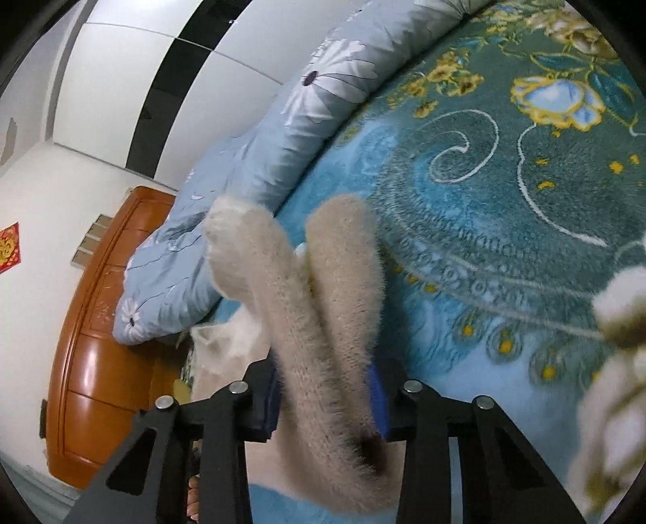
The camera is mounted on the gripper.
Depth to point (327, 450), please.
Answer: 8.3cm.
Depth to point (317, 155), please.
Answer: 37.3cm.
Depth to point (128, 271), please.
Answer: 77.6cm.
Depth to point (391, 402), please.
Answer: 7.4cm.
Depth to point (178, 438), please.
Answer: 5.6cm.
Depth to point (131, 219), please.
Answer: 114.0cm.
